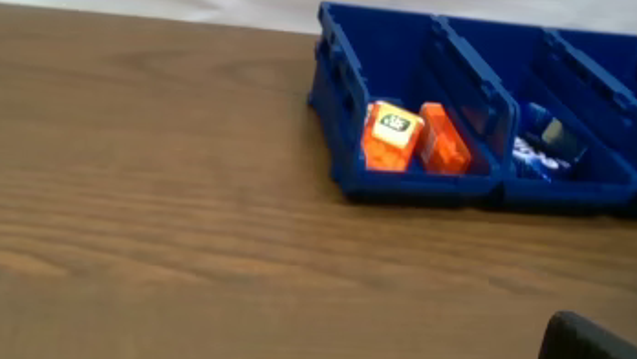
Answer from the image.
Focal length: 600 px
> Depth check: which is nearer the camera, the spot at <535, 277> or the spot at <612, 209>?
The spot at <535, 277>.
> What depth does the camera see the spot at <257, 151> at? Answer in centimetres.
42.8 centimeters.
> How much farther into the scene does the spot at <374, 180> lie than the spot at <356, 323>? Answer in centimetres.
5.5 centimeters.
> Looking at this photo, what's the depth of the spot at <259, 141>? Answer in centimetres.
43.7 centimeters.
> What is the depth value of the spot at <118, 97>? Answer in centimetres.
44.5 centimeters.
